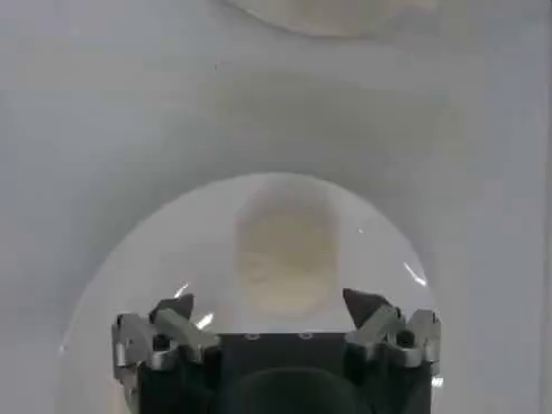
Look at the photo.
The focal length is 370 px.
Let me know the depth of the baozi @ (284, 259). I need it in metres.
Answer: Somewhere near 0.303m.
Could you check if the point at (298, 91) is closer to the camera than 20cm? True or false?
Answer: False.
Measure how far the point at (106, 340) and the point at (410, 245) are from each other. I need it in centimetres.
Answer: Approximately 27.1cm.
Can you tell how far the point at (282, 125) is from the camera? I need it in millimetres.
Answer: I'd estimate 312mm.
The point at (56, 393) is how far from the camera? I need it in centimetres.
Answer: Somewhere near 23.7cm.
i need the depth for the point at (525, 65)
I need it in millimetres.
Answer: Roughly 406mm from the viewpoint.
